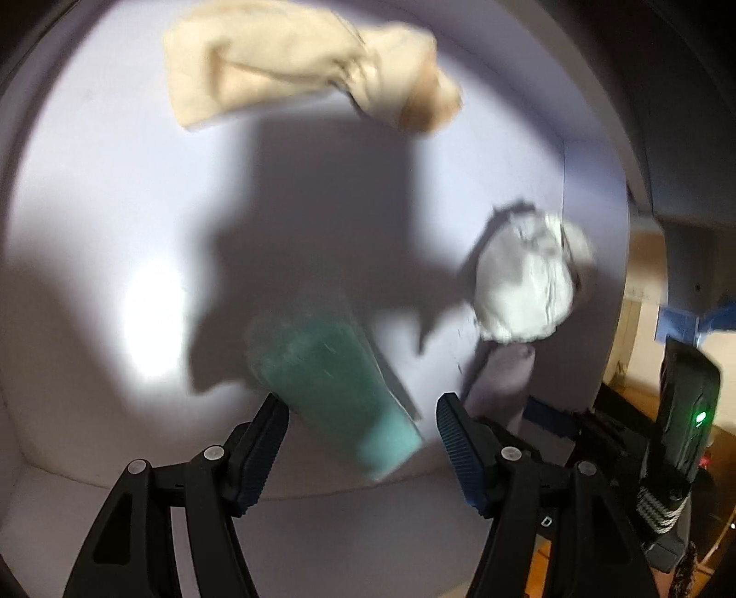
depth from camera for the spot at pixel column 120, row 266
Roughly is fine. -> 91 millimeters
depth from camera for the spot at pixel column 117, row 330
Roughly is fine. -> 97 millimeters
How far is the spot at pixel column 120, row 266 from the spot at pixel column 117, row 330? Roughly is fine. -> 31 millimeters
